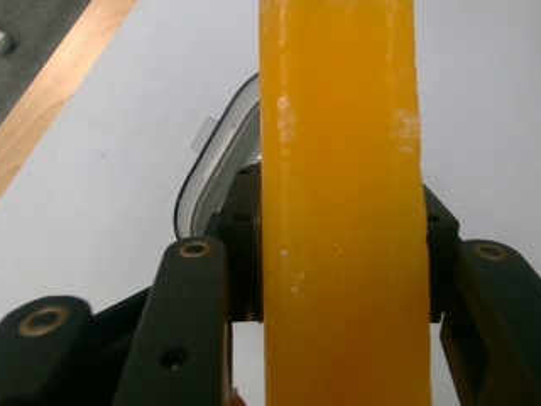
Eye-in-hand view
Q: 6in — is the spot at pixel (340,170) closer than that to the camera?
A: yes
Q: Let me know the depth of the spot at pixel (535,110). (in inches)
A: approx. 9.1in
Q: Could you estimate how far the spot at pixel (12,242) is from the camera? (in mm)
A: approx. 286mm
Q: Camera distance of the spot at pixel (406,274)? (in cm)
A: approx. 7.3cm
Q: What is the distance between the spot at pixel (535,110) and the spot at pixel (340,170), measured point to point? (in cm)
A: approx. 23.3cm
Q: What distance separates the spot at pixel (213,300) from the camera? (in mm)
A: approx. 63mm
